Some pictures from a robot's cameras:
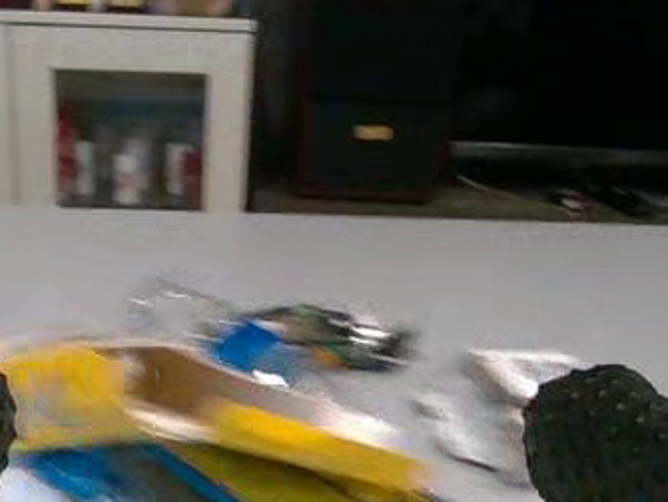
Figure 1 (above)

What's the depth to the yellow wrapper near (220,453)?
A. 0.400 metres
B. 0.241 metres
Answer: B
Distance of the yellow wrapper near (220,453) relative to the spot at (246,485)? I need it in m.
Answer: 0.012 metres
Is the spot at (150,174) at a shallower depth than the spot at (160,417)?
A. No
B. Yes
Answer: A
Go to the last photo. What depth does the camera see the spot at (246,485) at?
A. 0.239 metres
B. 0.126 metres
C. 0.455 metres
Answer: A
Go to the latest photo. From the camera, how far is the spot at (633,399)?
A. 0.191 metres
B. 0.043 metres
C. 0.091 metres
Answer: C
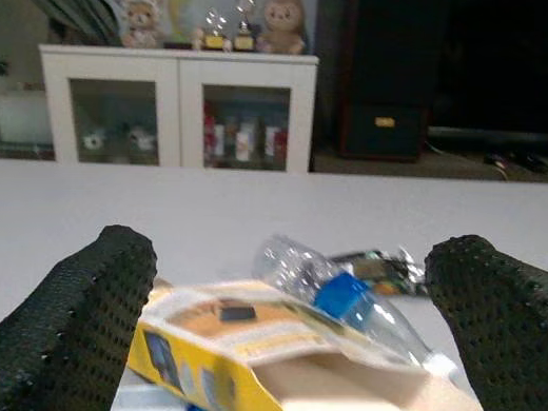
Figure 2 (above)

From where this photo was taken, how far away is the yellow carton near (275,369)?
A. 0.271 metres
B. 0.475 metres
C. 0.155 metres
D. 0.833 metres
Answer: C
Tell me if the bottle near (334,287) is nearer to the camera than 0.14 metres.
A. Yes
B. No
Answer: B
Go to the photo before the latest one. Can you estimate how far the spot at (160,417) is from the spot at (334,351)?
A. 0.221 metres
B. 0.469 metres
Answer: A
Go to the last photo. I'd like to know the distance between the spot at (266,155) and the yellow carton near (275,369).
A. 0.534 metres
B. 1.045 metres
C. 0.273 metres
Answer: B
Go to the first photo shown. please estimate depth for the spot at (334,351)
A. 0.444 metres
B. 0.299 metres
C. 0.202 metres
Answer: A
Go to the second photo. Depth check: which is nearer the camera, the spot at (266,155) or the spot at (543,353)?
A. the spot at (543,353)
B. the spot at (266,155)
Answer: A
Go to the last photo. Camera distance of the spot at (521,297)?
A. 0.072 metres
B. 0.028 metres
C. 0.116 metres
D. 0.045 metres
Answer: A
